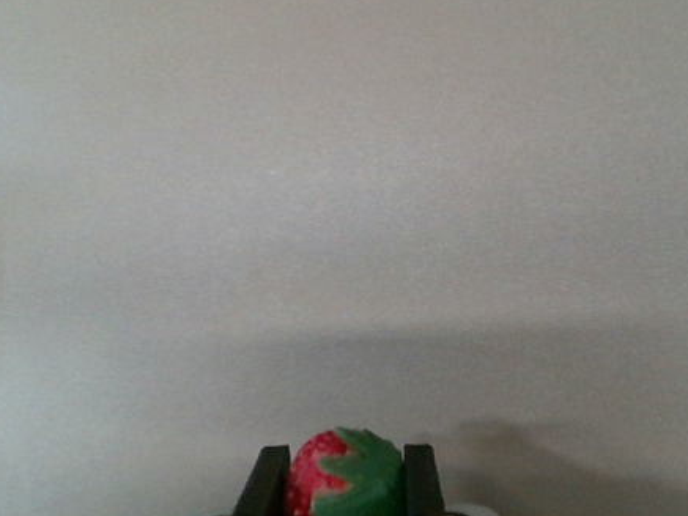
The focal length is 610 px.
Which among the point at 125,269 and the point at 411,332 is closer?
the point at 411,332

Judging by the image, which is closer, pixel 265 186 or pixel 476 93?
pixel 476 93

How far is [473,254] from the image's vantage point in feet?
0.593

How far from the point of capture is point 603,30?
163 mm

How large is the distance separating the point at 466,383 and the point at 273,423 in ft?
0.245

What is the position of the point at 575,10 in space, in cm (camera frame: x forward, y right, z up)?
(16.8, 6.6, 7.0)

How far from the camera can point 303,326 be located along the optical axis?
21.2 centimetres

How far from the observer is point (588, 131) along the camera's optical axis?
0.540 feet

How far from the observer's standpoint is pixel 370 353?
0.648 ft

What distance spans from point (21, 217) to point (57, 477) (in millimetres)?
122

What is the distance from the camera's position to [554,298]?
0.167 meters

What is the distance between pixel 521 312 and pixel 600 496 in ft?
0.176

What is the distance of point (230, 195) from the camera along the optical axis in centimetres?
23.2

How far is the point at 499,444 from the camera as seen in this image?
0.174m

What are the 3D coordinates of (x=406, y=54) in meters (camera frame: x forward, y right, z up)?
(0.195, 0.020, 0.066)

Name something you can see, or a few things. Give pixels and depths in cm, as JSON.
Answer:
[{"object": "strawberry", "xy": [348, 499], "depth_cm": 13.8}]

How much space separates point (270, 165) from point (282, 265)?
3.6 centimetres

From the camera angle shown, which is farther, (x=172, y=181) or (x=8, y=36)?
(x=8, y=36)
